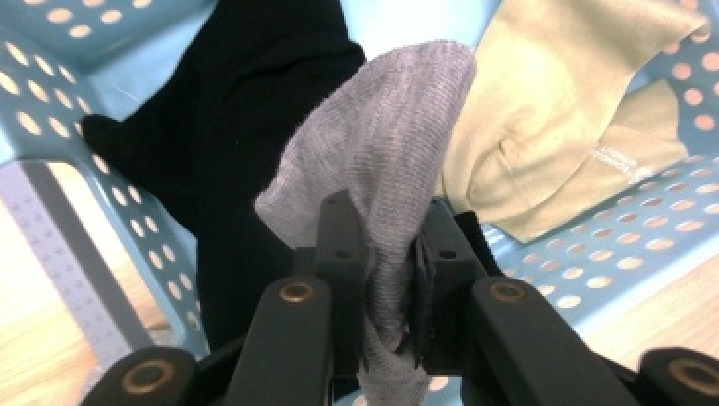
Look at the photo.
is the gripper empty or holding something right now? holding something
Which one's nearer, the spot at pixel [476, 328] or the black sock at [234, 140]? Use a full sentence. Of the spot at pixel [476, 328] and the black sock at [234, 140], the lower depth value goes to the spot at pixel [476, 328].
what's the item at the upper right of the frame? a pale yellow sock
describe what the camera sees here A gripper is holding a grey knit sock above a light blue perforated basket with a black sock and a pale yellow sock in it.
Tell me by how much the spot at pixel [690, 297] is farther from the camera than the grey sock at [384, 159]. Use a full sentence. The spot at pixel [690, 297] is farther from the camera than the grey sock at [384, 159] by 7 inches.
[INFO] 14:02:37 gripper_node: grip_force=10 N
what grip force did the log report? The log reported a grip force of 10 N.
